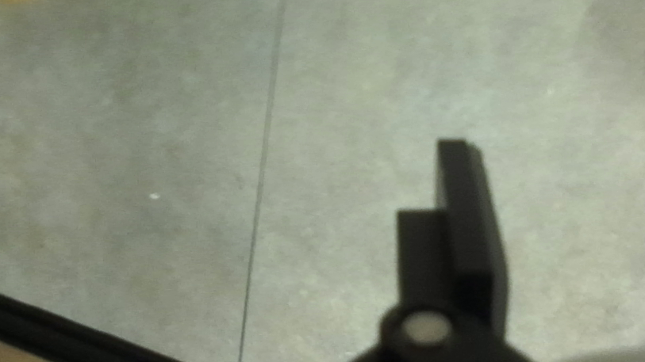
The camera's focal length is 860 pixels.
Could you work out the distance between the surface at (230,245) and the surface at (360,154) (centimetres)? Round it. About 10 cm.
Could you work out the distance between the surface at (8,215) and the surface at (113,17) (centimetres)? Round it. About 16 cm.
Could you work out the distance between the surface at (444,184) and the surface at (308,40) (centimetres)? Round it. About 27 cm.
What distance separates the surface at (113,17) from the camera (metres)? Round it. The depth is 0.43 m.
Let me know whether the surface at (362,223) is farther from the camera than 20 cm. Yes.
